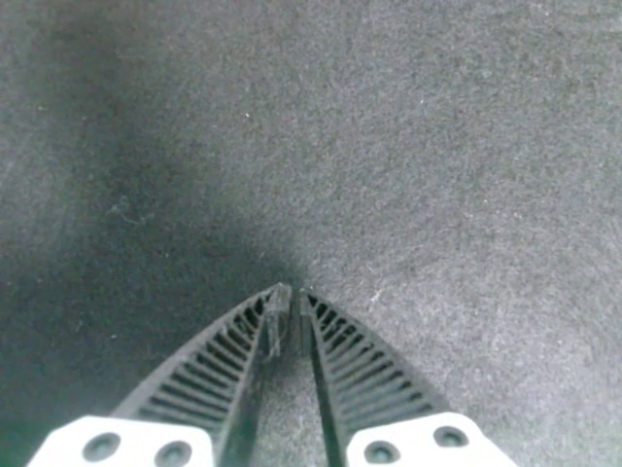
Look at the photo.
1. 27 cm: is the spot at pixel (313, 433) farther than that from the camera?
no
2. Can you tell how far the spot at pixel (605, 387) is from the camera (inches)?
5.4 in
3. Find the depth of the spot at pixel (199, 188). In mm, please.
144 mm
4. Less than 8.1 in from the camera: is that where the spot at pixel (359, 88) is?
yes
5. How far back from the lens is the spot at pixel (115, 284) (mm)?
141 mm
